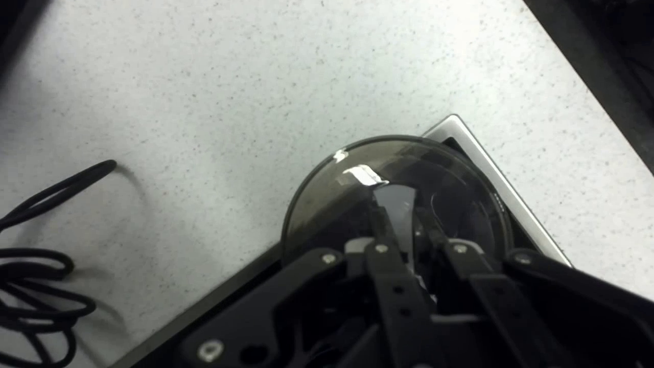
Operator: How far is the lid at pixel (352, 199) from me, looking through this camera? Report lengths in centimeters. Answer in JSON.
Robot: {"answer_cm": 18.0}
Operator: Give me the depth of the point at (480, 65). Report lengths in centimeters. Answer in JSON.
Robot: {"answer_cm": 23.1}
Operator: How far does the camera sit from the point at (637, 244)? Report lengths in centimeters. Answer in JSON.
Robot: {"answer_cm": 23.6}
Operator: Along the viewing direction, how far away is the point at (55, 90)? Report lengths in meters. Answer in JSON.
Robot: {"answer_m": 0.287}
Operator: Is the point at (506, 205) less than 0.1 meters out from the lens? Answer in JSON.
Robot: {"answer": false}
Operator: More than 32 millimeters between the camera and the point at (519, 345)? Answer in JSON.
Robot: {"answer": true}
